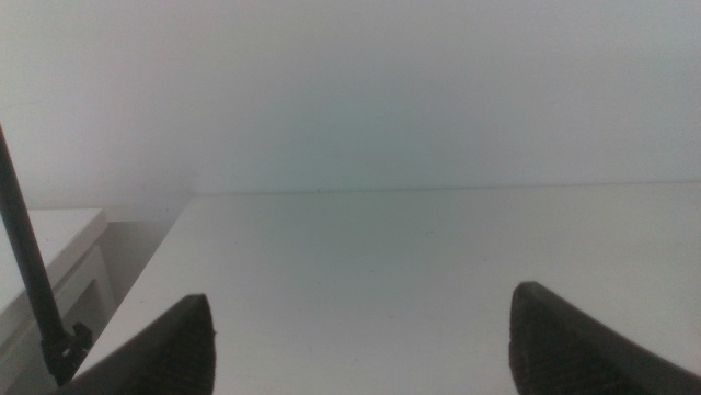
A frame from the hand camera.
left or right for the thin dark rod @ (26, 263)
left
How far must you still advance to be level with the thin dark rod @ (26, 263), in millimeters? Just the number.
287
